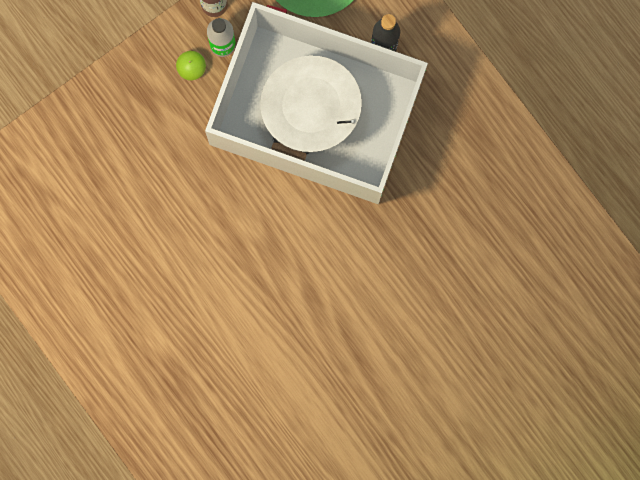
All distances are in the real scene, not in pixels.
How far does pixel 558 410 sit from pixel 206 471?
0.784 metres

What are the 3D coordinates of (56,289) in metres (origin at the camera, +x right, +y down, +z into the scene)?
(-0.583, 0.109, 3.828)

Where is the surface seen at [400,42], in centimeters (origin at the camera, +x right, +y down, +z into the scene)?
(18.1, -44.5, 390.1)

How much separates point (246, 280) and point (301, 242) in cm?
14.8

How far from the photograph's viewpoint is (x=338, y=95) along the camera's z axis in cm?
378.6

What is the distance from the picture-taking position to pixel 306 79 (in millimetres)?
3799

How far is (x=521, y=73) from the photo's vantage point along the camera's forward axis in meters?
4.684

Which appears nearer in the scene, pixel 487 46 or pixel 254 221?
pixel 254 221

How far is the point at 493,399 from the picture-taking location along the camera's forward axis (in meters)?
3.806

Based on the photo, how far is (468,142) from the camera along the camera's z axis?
12.713 feet

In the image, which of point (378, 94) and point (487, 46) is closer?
point (378, 94)

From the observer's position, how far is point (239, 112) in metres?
3.876

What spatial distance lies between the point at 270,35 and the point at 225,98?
0.715 feet

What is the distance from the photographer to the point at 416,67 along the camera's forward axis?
3754 mm

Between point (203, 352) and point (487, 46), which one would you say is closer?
point (203, 352)

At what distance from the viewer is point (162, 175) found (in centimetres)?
386.0

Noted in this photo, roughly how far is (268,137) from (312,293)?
0.363m
